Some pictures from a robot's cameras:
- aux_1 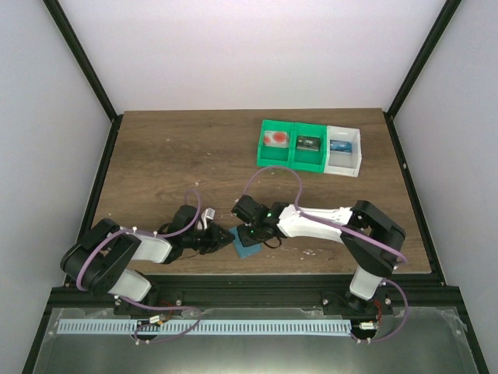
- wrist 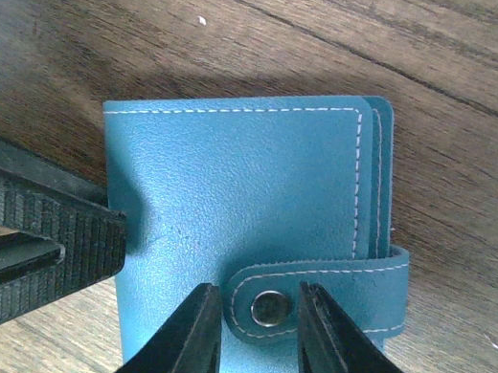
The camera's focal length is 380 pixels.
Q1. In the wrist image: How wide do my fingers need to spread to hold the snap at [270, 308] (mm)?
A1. 10 mm

